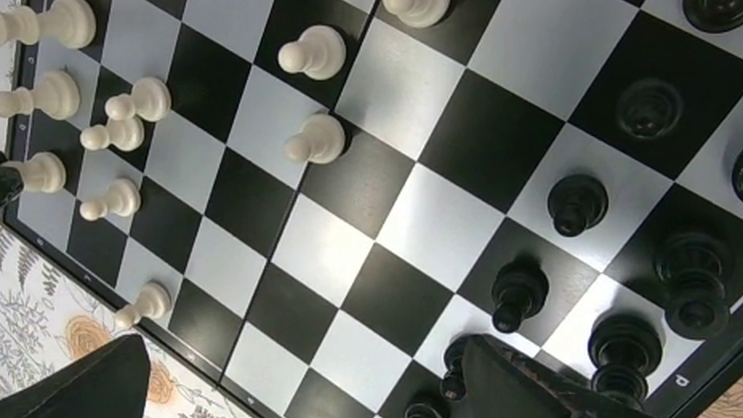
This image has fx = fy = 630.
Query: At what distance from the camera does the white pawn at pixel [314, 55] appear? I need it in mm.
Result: About 183mm
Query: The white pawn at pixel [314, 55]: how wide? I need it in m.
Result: About 0.015m
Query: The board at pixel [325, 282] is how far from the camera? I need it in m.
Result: About 0.229m
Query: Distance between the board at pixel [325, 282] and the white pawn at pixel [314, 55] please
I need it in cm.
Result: About 8.2cm
